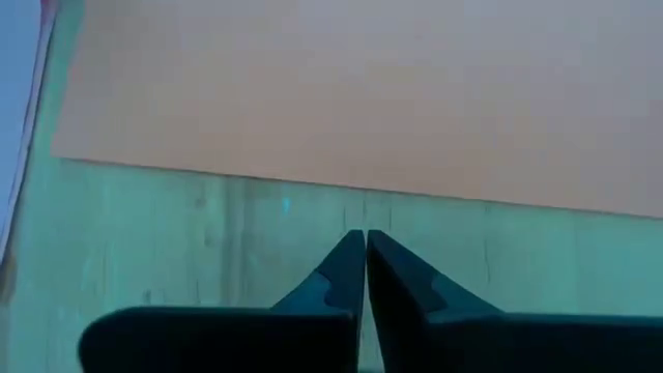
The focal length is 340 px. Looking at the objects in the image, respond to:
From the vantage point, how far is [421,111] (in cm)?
13.2

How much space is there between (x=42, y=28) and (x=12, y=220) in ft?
0.275

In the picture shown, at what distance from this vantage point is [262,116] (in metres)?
0.135

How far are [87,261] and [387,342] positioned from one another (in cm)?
12.2

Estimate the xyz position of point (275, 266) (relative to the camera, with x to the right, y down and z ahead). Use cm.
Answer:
(-2.2, 2.9, 12.6)

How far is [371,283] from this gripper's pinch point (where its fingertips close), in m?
0.018

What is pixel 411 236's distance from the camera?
4.95 inches

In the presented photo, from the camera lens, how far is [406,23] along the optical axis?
137 mm

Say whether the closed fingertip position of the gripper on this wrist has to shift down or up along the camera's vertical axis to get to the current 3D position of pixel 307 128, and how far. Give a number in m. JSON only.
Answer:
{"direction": "up", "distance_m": 0.043}

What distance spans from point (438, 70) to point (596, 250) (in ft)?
0.291

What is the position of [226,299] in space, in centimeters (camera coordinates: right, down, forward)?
(-4.0, 4.1, 12.4)

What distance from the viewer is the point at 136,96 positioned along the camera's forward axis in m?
0.139

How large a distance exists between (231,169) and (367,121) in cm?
5.7

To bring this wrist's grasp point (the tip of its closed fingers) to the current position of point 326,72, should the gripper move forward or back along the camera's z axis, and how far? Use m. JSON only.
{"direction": "forward", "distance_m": 0.027}

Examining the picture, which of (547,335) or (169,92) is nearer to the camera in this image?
(547,335)

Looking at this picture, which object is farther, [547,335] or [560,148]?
[560,148]

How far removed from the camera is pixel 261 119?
0.443 feet

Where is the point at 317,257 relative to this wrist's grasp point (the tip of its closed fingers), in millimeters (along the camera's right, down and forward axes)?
(-16, 6, 16)

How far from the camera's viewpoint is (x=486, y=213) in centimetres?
12.5

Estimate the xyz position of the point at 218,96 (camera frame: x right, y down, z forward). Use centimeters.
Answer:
(-4.8, -3.8, 13.7)

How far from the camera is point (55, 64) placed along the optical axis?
5.66 inches

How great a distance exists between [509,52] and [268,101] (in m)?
0.098

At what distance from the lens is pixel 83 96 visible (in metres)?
0.140

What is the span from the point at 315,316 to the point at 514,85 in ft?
0.431

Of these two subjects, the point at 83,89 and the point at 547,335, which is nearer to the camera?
the point at 547,335
